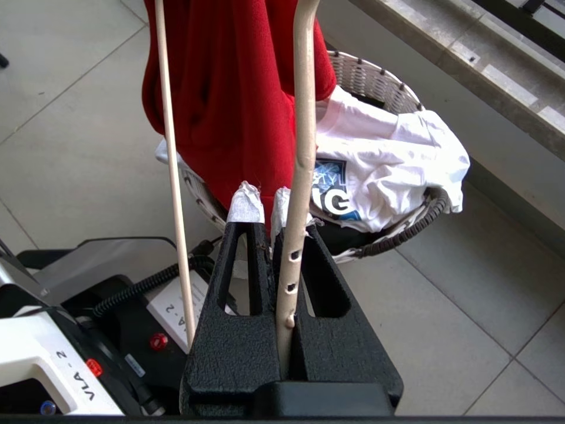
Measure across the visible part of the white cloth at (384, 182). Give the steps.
Real size ≈ 17.1 cm
Endpoints: (377, 231), (396, 115)
Apparent size = √((396 - 377)² + (231 - 115)²) = 118 px
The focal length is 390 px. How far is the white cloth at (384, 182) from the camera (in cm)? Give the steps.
Depth = focal length × real size / apparent size = 390 × 17.1 / 118 = 56.5 cm
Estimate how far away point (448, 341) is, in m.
0.790
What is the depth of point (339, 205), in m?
0.546
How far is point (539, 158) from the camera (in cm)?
67.6
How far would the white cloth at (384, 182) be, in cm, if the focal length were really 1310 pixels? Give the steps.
Depth = focal length × real size / apparent size = 1310 × 17.1 / 118 = 189.8 cm
